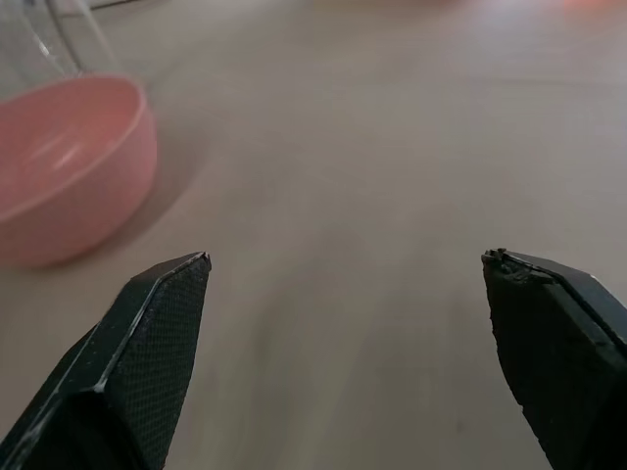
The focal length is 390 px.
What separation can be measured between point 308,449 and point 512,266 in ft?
0.247

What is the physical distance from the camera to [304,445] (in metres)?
0.111

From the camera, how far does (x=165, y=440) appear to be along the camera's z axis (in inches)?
2.74

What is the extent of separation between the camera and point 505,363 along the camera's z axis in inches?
3.44

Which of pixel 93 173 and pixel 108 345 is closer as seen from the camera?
pixel 108 345

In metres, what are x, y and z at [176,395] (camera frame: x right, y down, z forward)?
(-0.026, 0.031, 0.075)

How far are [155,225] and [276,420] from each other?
135mm

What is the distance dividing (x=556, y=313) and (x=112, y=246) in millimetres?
203

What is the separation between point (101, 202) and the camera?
0.186 meters

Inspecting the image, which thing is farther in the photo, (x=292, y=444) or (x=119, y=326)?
(x=292, y=444)

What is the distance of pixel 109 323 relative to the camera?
6.5 cm

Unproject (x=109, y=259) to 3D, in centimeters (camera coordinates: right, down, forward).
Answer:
(-10.3, 1.3, 19.9)

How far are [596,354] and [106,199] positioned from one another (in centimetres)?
19.6

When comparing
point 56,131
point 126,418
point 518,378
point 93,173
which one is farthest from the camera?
point 56,131

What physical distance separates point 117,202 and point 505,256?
178mm

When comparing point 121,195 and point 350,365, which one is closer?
point 350,365

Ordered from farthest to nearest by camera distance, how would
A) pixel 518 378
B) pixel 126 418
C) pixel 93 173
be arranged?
pixel 93 173 > pixel 518 378 > pixel 126 418

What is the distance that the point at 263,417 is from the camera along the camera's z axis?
0.385ft

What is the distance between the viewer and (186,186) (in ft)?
0.748

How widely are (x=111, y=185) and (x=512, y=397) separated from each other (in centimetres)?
18.3

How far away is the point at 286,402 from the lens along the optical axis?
12.0 centimetres

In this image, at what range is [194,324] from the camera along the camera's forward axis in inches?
3.47

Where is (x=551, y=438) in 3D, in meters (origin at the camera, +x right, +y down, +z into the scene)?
(0.045, 0.037, 0.071)
